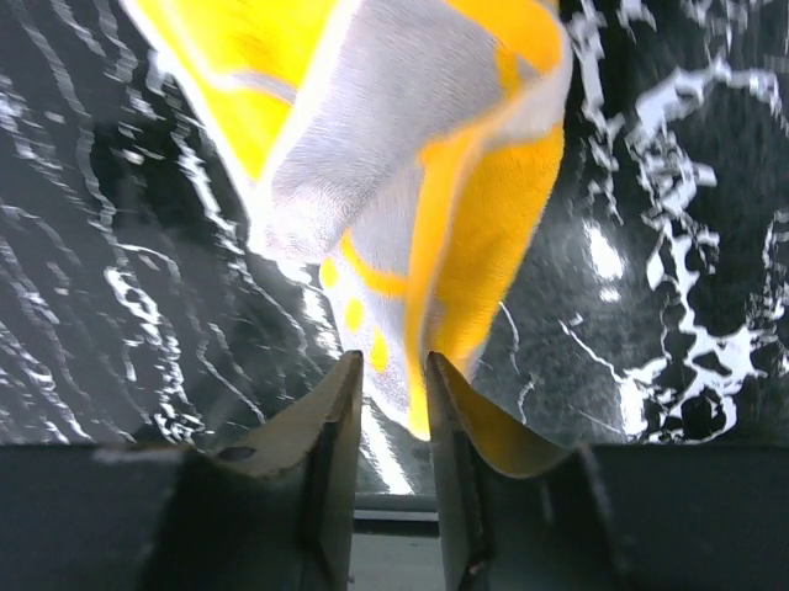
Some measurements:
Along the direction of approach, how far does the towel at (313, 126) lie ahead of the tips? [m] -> Approx. 0.099 m.
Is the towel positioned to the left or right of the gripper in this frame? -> Left.
